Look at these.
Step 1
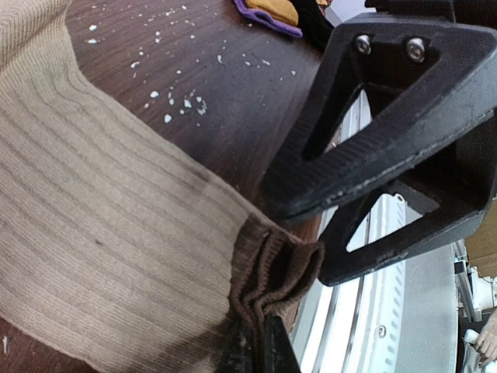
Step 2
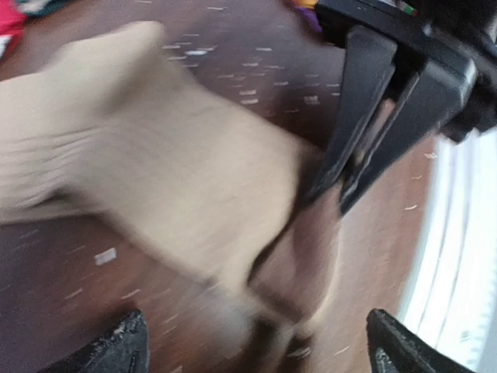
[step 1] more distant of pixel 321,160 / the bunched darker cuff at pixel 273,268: the bunched darker cuff at pixel 273,268
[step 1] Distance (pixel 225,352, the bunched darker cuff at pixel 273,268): 4.0 centimeters
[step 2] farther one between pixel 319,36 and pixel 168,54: pixel 319,36
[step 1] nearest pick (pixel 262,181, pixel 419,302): pixel 262,181
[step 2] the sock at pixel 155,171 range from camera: 11.5 centimeters
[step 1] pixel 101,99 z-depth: 8.0 centimeters
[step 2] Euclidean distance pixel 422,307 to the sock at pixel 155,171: 18.4 centimeters
